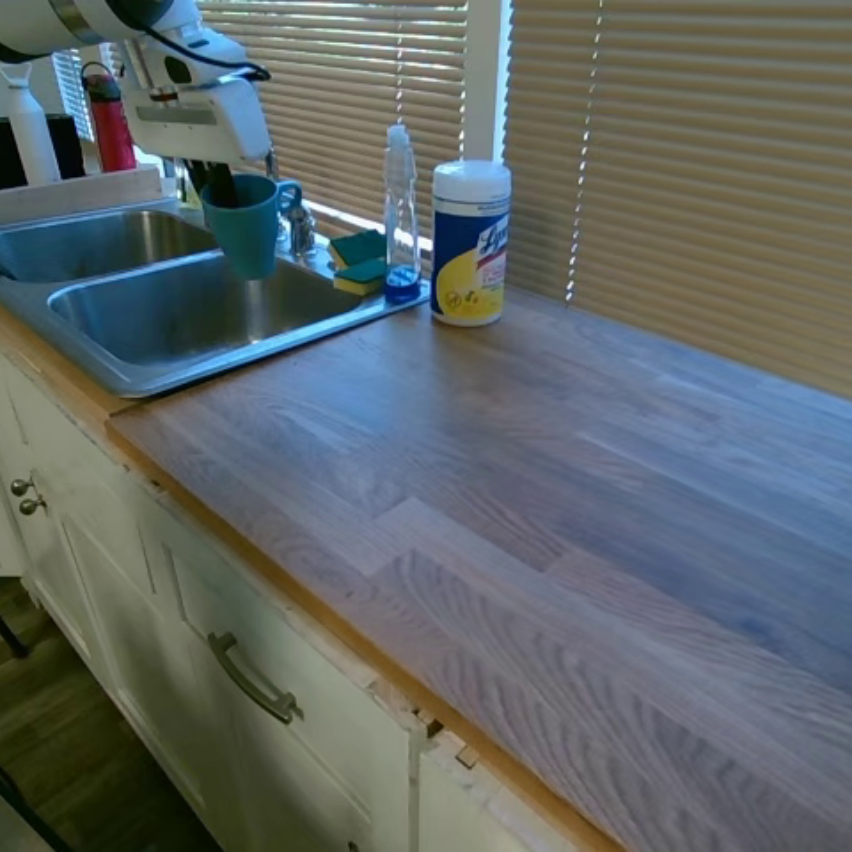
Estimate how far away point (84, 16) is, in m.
0.570
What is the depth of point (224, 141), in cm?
69.7
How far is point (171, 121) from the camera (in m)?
0.733
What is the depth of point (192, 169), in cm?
77.2
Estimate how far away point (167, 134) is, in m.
0.750
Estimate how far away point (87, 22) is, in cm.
57.5
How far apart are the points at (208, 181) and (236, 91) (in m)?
0.126
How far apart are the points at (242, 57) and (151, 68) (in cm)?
8.7
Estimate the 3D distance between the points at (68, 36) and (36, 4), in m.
0.032
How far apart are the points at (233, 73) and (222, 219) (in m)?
0.165
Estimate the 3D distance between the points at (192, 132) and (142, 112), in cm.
8.6
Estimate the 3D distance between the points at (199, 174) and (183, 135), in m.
0.046
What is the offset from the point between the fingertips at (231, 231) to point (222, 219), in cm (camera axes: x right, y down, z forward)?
-0.4, -0.8, -2.3
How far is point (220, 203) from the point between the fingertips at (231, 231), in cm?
4.5
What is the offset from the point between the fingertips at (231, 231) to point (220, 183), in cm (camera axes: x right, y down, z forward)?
0.1, -3.9, -5.0
